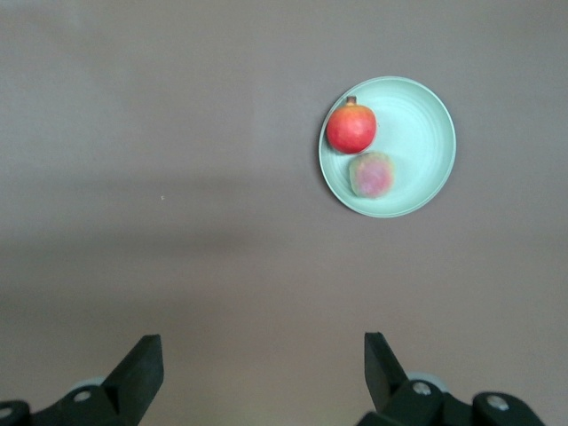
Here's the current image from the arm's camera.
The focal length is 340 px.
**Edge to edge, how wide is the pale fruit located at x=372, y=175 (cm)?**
6.8 centimetres

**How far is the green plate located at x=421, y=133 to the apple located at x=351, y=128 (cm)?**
13.6 centimetres

